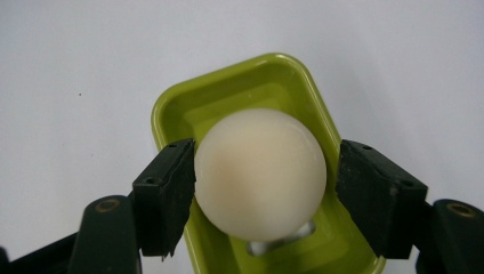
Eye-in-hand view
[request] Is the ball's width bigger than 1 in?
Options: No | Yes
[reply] Yes
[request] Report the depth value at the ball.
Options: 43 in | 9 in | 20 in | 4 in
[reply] 4 in
